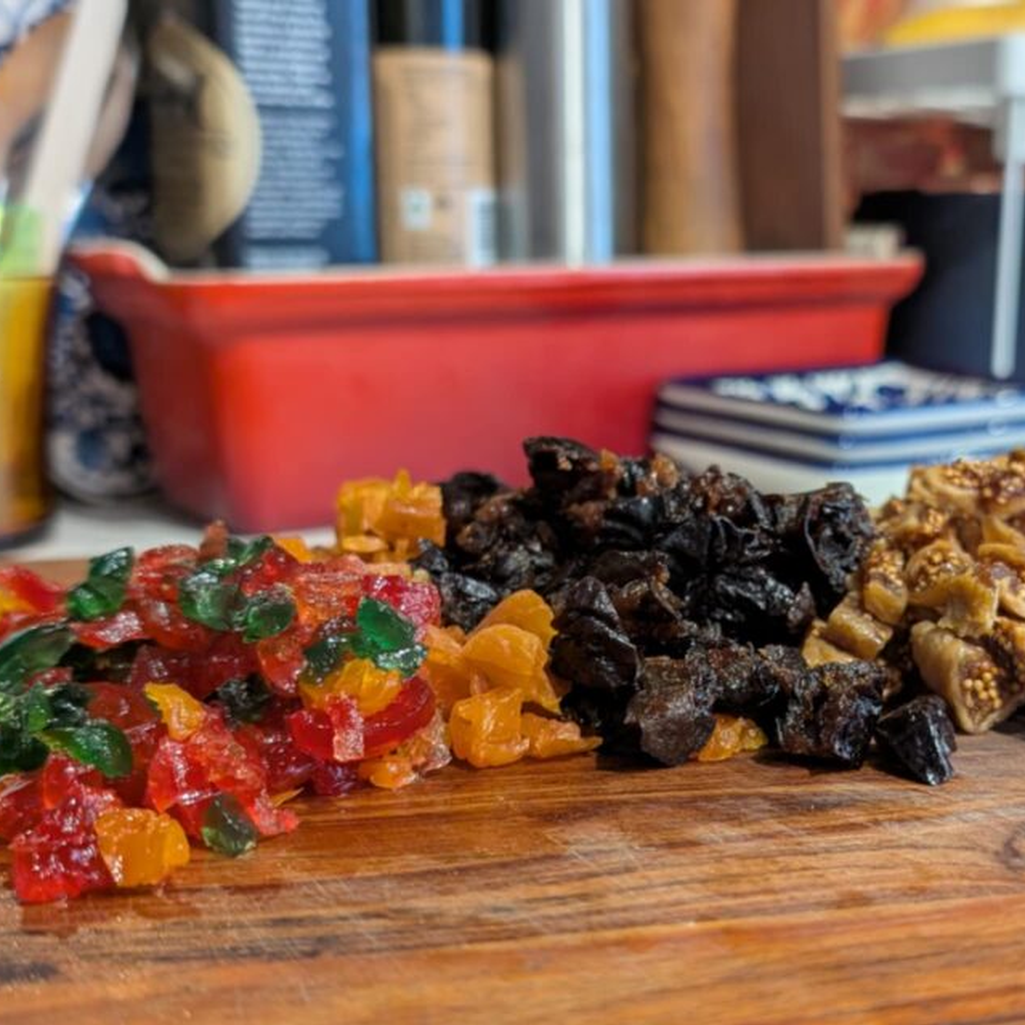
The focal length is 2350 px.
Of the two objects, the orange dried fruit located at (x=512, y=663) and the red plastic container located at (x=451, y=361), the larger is the red plastic container.
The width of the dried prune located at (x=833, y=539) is 16 millimetres.
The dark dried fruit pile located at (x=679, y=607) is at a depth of 491 millimetres.
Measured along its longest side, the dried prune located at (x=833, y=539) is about 27 millimetres.
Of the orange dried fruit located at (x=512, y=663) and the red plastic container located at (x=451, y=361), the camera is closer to the orange dried fruit.
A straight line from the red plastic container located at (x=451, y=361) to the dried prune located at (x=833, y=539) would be 216 millimetres long.
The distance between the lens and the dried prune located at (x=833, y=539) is 508 millimetres.
